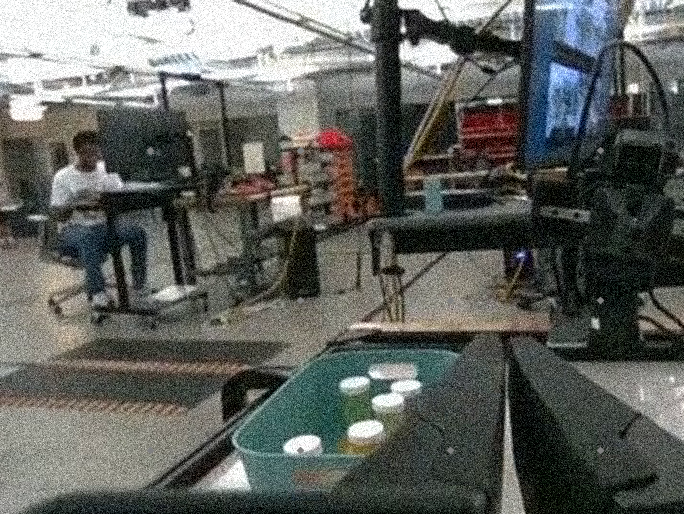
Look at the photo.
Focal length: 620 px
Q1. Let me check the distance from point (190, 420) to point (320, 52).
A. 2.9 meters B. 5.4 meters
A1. A

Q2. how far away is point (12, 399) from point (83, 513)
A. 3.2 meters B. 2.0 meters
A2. A

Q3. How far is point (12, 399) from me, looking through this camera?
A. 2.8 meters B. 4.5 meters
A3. A

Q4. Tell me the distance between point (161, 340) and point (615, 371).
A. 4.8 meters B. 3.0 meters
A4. B

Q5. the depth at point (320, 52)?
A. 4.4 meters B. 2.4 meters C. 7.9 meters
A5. A

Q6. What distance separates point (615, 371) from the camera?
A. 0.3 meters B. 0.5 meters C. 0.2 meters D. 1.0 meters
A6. B

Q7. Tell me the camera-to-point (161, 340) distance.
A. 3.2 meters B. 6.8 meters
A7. A

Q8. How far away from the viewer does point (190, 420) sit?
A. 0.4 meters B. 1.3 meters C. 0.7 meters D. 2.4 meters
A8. D

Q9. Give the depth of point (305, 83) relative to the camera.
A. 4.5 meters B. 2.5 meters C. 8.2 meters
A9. A

